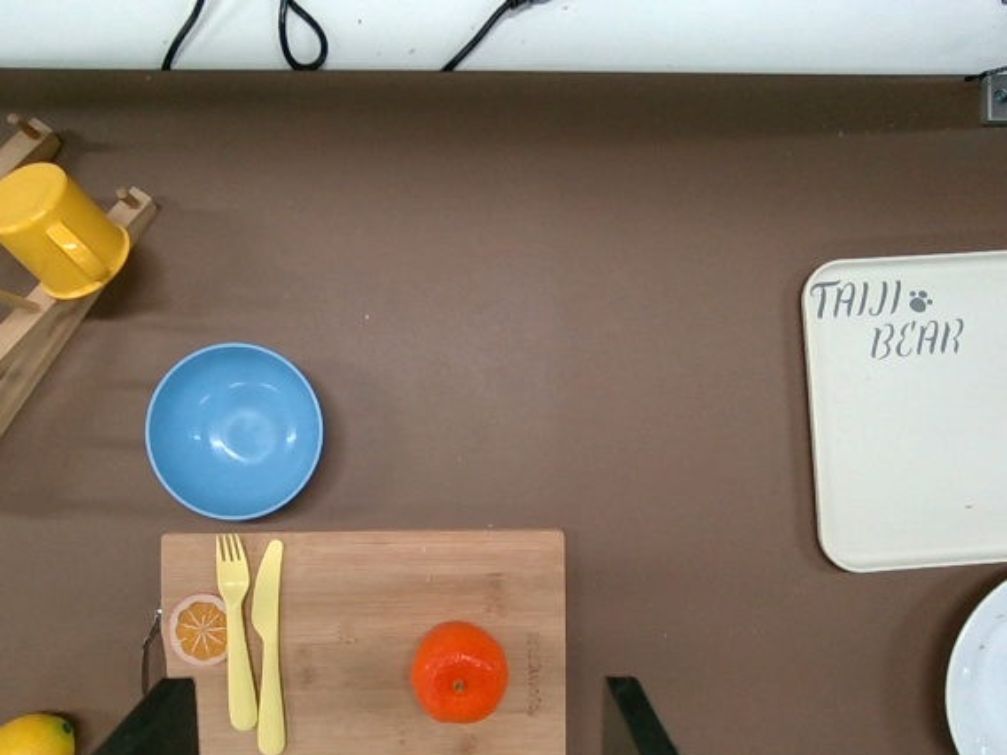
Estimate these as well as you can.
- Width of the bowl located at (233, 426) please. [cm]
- 13.1 cm.
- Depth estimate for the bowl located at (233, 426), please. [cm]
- 55.3 cm.
